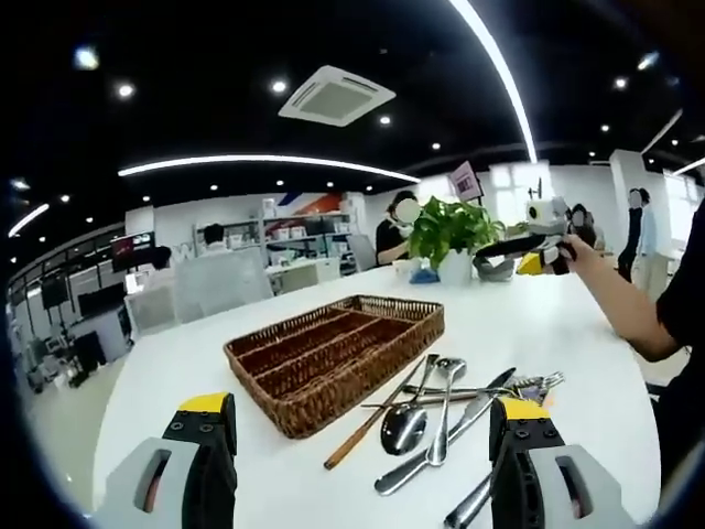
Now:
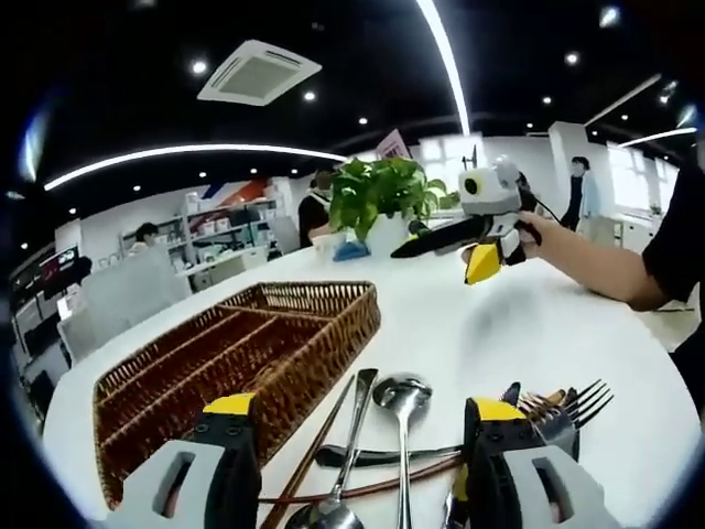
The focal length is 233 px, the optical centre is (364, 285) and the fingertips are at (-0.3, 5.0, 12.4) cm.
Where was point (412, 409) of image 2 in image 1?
[457, 369]
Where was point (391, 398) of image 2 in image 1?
[446, 364]
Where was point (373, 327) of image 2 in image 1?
[439, 333]
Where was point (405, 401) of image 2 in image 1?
[454, 366]
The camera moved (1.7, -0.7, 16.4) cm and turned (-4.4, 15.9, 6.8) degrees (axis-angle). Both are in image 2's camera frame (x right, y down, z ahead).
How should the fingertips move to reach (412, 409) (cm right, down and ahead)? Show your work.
Match in image 1: (457, 369)
Lens distortion: noticeable, but triangulation still works here
Corrected for the turn = (457, 369) rotated by (4.4, -15.9, -6.8) degrees = (394, 337)
Shift in y = 337 − 409 = -72 px
Pixels from centre = 337 − 285 = 52 px
Depth = (focal length × move down − pixels from centre × move ahead) / shift = (233 × (-0.7) − 52 × 16.4) / (-72) = (-163.1 − 852.8) / (-72) = -1015.9 / (-72) = 14.1 cm
Right of the camera ≈ 3.3 cm
Down from the camera ≈ 8.4 cm
Offset = (right, down, depth) − fingertips = (3.3, 8.4, 14.1) − (-0.3, 5.0, 12.4) = (3.6, 3.4, 1.7) cm
Between the fingers? no
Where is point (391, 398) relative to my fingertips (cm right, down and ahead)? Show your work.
Match in image 1: (446, 364)
Lens distortion: small
Corrected for the turn = (446, 364) rotated by (4.4, -15.9, -6.8) degrees = (384, 335)
Shift in y = 335 − 398 = -63 px
Pixels from centre = 335 − 285 = 50 px
Depth = (focal length × move down − pixels from centre × move ahead) / shift = (233 × (-0.7) − 50 × 16.4) / (-63) = (-163.1 − 820) / (-63) = -983.1 / (-63) = 15.6 cm
Right of the camera ≈ 2.0 cm
Down from the camera ≈ 8.2 cm
Offset = (right, down, depth) − fingertips = (2.0, 8.2, 15.6) − (-0.3, 5.0, 12.4) = (2.3, 3.2, 3.2) cm
Between the fingers? no
